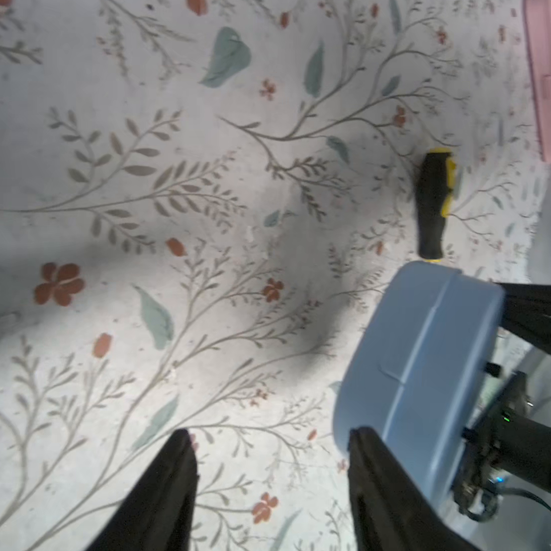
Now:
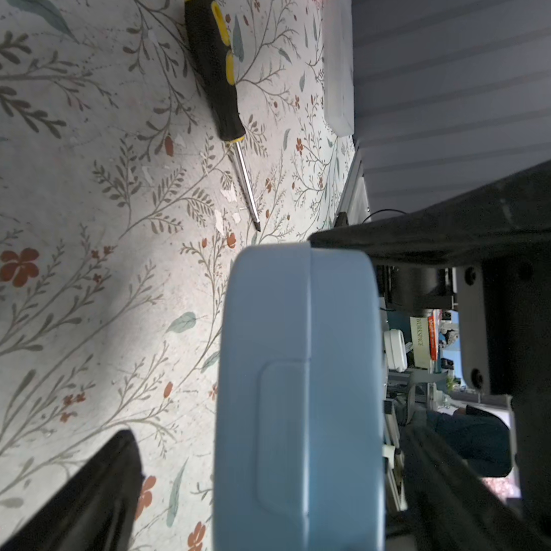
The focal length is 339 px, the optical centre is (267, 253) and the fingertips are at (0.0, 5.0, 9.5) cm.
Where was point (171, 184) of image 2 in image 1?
[371, 276]
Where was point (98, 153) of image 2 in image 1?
[335, 238]
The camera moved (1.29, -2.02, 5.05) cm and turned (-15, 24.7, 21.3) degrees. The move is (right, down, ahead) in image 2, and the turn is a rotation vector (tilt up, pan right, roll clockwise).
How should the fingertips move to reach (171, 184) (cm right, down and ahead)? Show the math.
Same point in image 1: (371, 276)
Lens distortion: small
Without the rotation = (371, 276) rotated by (15, -24.7, -21.3) degrees = (209, 176)
Disparity in x = 209 - 171 = 38 px
Pixels from centre = 209 - 267 = -58 px
Depth = (focal length * move right - pixels from centre * move ahead) / disparity = (339 * 1.29 - (-58) * 5.05) / 38 = (437.31 - (-292.9)) / 38 = 730.21 / 38 = 19.2 cm
Right of the camera ~ -5.5 cm
Down from the camera ~ -3.7 cm
Offset = (right, down, depth) - fingertips = (-5.5, -3.7, 19.2) - (0.0, 5.0, 9.5) = (-5.5, -8.7, 9.7) cm
Between the fingers? no
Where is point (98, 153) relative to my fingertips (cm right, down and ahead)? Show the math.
Same point in image 1: (335, 238)
Lens distortion: small
Without the rotation = (335, 238) rotated by (15, -24.7, -21.3) degrees = (160, 148)
Disparity in x = 160 - 98 = 62 px
Pixels from centre = 160 - 267 = -107 px
Depth = (focal length * move right - pixels from centre * move ahead) / disparity = (339 * 1.29 - (-107) * 5.05) / 62 = (437.31 - (-540.35)) / 62 = 977.66 / 62 = 15.8 cm
Right of the camera ~ -7.9 cm
Down from the camera ~ -4.4 cm
Offset = (right, down, depth) - fingertips = (-7.9, -4.4, 15.8) - (0.0, 5.0, 9.5) = (-7.9, -9.4, 6.3) cm
Between the fingers? no
